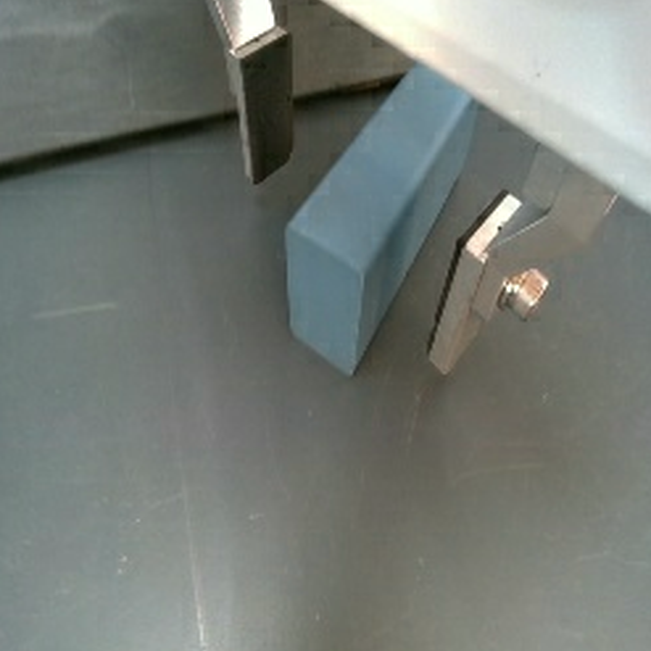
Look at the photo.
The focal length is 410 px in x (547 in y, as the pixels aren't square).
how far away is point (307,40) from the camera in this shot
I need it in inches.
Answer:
8.0 inches
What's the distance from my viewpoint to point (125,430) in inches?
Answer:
5.1 inches
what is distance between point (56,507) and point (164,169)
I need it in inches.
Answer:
4.6 inches
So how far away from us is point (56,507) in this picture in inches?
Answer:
4.6 inches
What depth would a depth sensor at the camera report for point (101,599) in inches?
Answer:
4.2 inches
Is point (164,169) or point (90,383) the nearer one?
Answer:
point (90,383)
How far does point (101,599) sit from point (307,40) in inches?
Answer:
7.6 inches
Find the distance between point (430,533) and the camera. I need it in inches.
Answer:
4.6 inches
